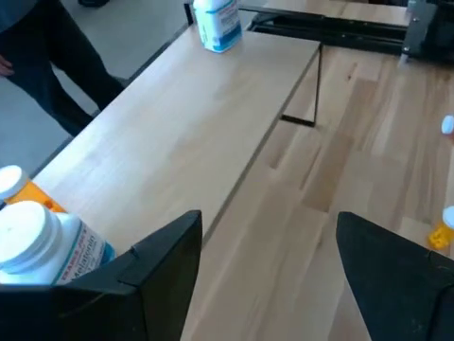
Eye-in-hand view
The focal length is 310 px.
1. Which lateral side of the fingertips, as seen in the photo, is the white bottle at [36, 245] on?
left
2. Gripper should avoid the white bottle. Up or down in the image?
up
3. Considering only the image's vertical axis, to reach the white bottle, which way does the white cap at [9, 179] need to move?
down
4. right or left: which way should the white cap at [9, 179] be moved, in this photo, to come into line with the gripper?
right
